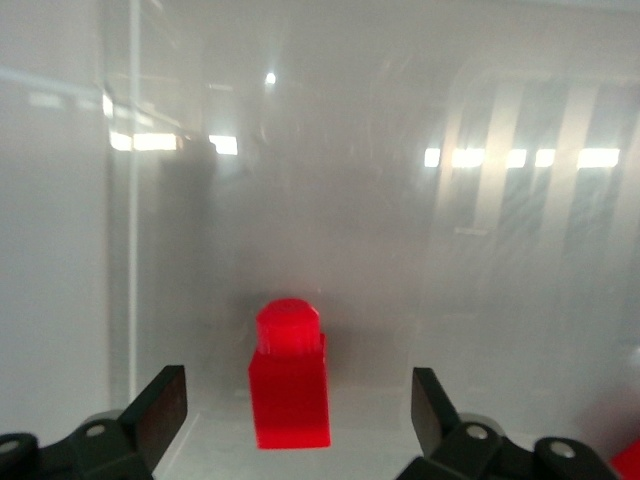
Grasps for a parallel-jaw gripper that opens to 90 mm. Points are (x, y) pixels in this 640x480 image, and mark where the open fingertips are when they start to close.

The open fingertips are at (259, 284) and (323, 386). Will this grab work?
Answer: No

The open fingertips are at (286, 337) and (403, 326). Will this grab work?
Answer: No

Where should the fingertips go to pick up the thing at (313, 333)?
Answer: [[236, 357], [352, 349]]

